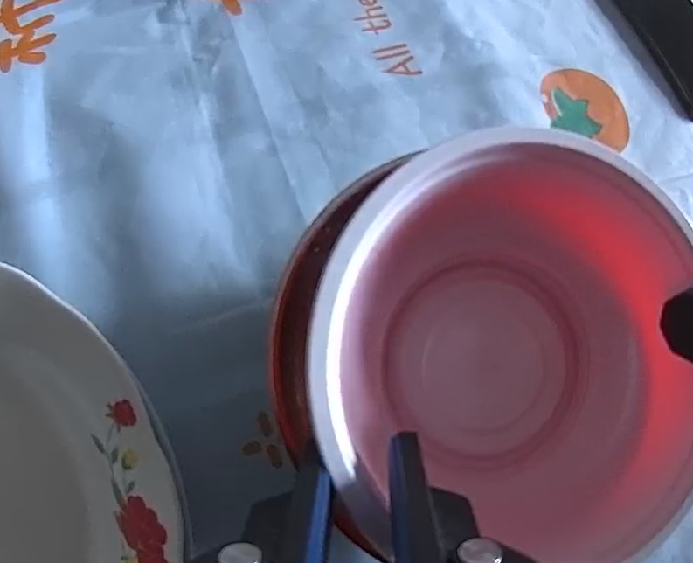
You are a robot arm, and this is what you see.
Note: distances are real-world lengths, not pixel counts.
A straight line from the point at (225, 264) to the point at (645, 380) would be 6.1 inches long.
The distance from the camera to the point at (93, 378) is 5.8 inches.
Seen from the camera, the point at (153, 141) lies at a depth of 8.5 inches.
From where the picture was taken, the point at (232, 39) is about 9.2 inches away.
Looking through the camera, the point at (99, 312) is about 7.6 inches away.
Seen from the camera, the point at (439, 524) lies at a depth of 3.3 inches.
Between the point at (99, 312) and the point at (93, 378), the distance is 2.0 inches.
